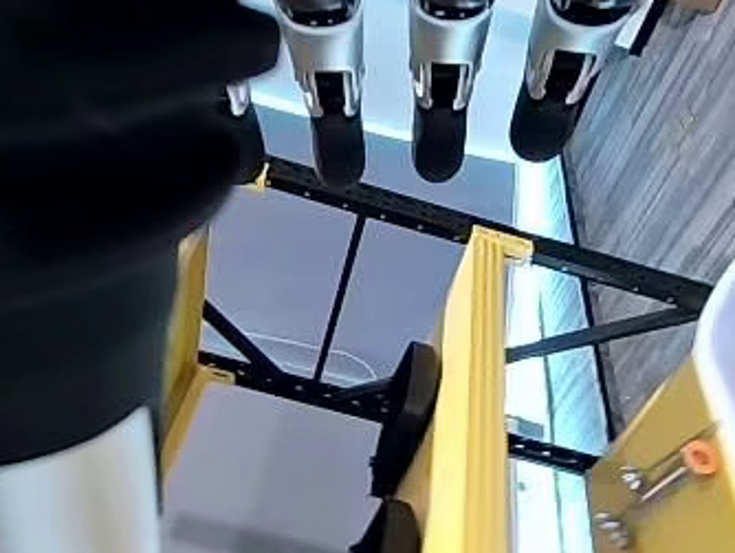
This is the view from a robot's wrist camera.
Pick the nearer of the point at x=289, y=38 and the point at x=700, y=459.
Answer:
The point at x=289, y=38
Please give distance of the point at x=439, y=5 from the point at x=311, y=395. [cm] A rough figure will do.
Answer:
105 cm
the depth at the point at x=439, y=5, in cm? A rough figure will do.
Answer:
14 cm
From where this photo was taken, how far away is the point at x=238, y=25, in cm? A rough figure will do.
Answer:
6 cm
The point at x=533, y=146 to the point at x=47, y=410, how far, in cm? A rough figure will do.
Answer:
15 cm
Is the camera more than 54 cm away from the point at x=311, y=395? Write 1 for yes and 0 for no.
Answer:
1
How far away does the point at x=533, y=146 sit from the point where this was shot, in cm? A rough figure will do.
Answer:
19 cm
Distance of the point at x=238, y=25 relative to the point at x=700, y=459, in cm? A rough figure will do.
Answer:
88 cm
